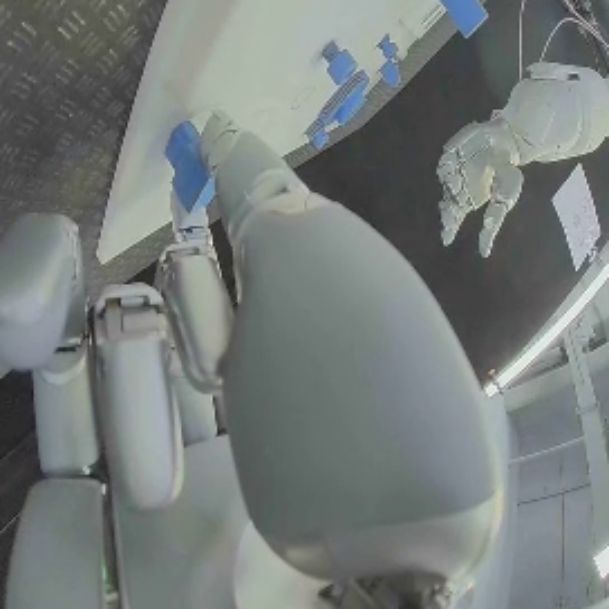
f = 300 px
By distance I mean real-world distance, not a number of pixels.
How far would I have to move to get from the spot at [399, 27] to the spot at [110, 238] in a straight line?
11.0 inches
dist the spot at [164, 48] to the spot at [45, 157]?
1.8 inches
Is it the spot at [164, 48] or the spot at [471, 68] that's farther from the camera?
the spot at [471, 68]
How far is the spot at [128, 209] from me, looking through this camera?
5.1 inches
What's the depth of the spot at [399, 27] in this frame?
8.9 inches
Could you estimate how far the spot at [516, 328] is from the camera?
45.4 inches
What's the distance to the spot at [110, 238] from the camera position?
5.3 inches
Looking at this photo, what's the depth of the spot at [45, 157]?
2.5 inches
